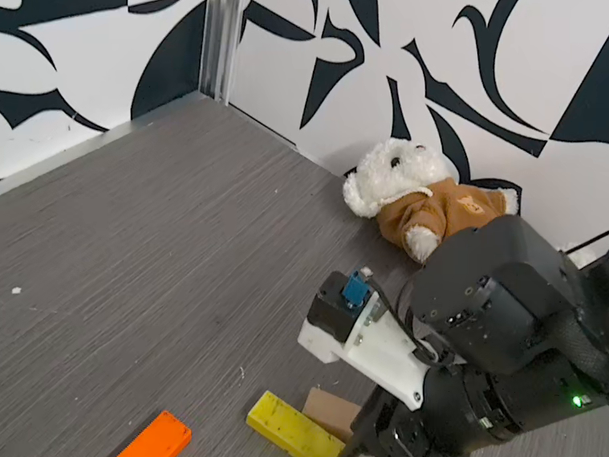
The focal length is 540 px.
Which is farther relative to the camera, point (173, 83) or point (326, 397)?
point (173, 83)

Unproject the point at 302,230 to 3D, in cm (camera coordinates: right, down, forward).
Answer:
(0.2, 0.3, 67.0)

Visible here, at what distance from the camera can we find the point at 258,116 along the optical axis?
0.895 meters

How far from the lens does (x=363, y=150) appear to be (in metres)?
0.814

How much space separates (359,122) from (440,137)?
0.124 m

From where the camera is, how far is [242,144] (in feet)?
2.536

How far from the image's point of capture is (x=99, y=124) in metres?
0.734

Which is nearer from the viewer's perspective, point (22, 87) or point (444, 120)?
point (22, 87)

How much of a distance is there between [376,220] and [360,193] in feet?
0.124

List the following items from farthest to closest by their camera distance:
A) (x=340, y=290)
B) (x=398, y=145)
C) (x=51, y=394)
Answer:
(x=398, y=145) → (x=51, y=394) → (x=340, y=290)

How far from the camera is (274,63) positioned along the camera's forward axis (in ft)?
2.750

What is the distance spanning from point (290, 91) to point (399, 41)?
0.194 metres

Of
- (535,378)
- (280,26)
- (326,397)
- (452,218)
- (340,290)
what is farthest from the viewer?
(280,26)

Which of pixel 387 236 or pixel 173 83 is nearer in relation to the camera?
pixel 387 236

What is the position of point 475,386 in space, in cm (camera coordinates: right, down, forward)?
(10.1, 8.6, 29.9)

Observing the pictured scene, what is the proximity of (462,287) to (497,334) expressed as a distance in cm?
3.0

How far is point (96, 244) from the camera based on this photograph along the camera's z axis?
57.5 centimetres

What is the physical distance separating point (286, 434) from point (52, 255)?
0.945 feet

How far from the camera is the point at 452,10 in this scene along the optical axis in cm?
66.5

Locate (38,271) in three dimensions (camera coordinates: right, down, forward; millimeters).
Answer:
(-248, 40, 533)

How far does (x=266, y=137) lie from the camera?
80.3 centimetres

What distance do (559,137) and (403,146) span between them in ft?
0.633

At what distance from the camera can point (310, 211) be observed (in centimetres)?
70.1
